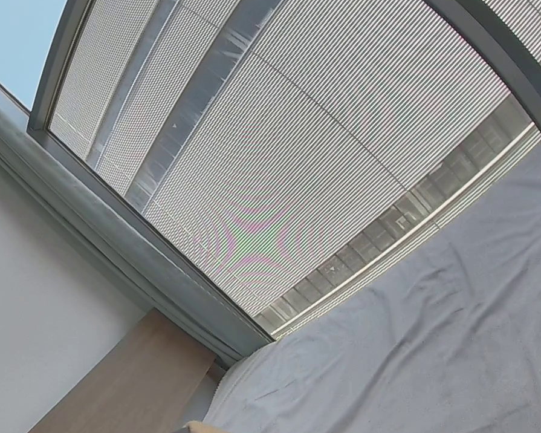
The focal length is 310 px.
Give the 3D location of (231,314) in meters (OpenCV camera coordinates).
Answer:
(-0.159, 0.423, 1.310)

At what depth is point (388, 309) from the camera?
822mm

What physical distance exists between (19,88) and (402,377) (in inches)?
86.54

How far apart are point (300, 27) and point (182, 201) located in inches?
32.44

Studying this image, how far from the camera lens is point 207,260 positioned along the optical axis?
1.390 m

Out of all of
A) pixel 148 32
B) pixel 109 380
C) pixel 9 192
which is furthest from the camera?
pixel 9 192

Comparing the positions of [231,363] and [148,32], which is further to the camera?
[231,363]

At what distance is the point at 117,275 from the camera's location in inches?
52.62

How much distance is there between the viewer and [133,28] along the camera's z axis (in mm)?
1146

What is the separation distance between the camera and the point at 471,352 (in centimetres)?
48.8

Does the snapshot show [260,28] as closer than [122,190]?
Yes

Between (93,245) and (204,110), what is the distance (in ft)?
2.619

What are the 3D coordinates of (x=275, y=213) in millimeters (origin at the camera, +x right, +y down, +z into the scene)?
(22, -12, 1234)

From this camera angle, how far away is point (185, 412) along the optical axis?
1.104m

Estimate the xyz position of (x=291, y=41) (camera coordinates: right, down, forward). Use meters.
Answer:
(0.089, -0.592, 1.032)

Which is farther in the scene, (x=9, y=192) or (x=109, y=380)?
(x=9, y=192)

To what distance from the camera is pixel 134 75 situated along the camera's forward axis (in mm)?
1217

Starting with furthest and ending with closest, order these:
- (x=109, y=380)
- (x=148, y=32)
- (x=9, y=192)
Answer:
(x=9, y=192) → (x=148, y=32) → (x=109, y=380)

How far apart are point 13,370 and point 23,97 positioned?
1.533 metres

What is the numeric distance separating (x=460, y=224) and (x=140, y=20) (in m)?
1.353

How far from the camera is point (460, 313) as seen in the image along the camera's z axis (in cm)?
59.0

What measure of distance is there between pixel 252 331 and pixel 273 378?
357mm

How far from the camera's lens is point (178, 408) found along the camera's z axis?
106.7 centimetres
